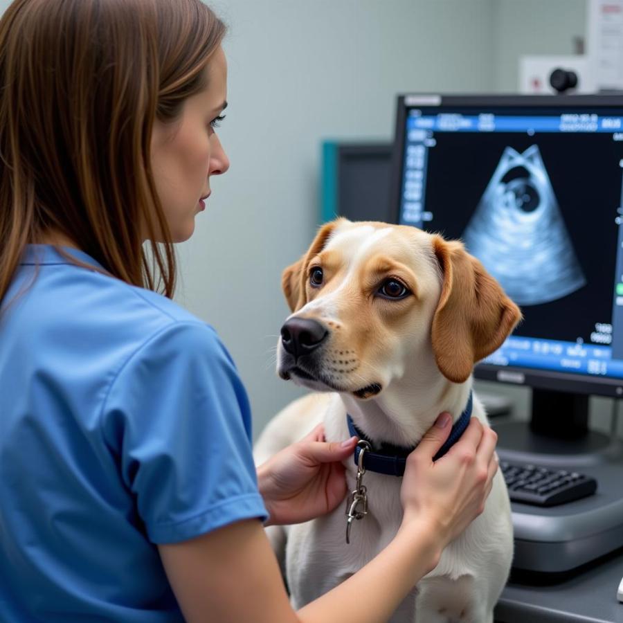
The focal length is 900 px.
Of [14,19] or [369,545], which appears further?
[369,545]

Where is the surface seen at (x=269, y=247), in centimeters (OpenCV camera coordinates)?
(-9, -14, 201)

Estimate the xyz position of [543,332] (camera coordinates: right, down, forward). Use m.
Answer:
(0.37, 0.03, 1.42)

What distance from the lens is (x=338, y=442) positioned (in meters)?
1.04

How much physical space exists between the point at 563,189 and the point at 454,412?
0.52m

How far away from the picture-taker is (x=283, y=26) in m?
1.94

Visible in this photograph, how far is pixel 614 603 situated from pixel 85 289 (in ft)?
2.27

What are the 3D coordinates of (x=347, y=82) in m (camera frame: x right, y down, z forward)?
(0.08, -0.54, 2.14)

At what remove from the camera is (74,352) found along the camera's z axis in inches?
27.8

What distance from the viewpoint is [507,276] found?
145 centimetres

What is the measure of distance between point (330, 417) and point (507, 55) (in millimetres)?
1662

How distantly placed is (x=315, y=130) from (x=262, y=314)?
0.44 meters

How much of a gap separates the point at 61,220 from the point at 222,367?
8.5 inches

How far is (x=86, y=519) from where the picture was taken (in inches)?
28.1

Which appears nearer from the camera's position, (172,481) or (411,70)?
(172,481)

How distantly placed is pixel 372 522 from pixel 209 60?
0.53 meters

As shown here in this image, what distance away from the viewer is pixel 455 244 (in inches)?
41.4

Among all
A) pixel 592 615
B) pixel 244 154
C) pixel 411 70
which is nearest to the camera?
pixel 592 615

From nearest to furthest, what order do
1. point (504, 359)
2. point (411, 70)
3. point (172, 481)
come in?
point (172, 481), point (504, 359), point (411, 70)

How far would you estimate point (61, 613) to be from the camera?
2.41 ft

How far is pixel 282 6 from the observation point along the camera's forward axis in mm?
1933

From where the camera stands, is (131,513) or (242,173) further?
(242,173)

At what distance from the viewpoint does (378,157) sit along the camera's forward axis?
2.06 meters
